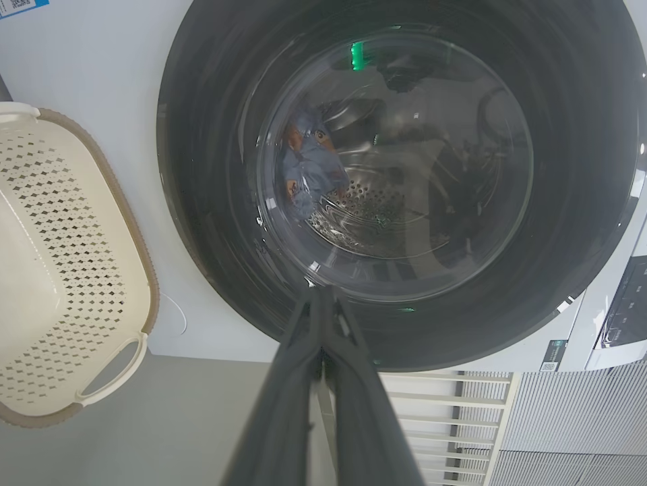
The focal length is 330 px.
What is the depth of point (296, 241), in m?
0.42
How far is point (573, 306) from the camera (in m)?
0.39
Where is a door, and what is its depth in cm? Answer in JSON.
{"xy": [575, 269], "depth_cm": 31.5}
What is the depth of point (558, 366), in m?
0.44
